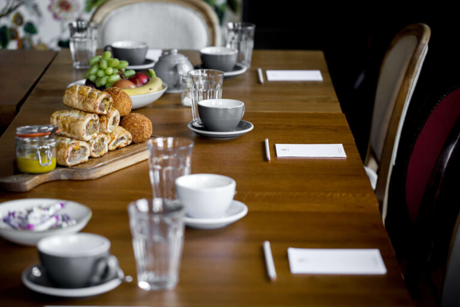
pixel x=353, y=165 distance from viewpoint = 1.85 m
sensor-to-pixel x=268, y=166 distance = 1.83 m
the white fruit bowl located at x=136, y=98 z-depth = 2.25 m
